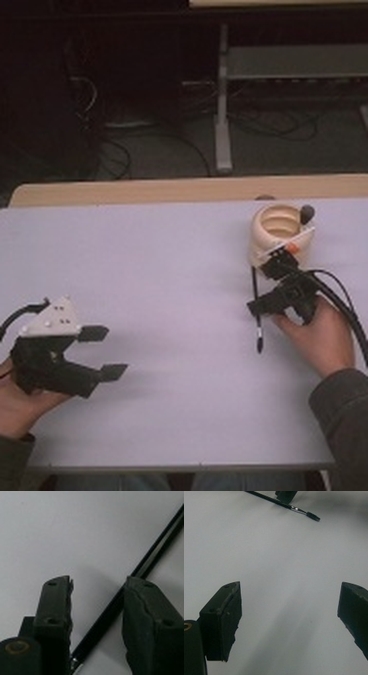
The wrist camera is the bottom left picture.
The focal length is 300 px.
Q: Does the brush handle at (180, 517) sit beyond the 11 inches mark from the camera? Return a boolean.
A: False
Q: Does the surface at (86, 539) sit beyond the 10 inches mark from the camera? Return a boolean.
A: False
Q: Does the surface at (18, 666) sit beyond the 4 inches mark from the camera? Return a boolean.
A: False
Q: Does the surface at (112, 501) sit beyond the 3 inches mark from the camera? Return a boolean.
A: True
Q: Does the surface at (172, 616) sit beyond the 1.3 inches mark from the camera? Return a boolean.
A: True
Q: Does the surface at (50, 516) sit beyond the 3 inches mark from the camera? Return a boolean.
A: True
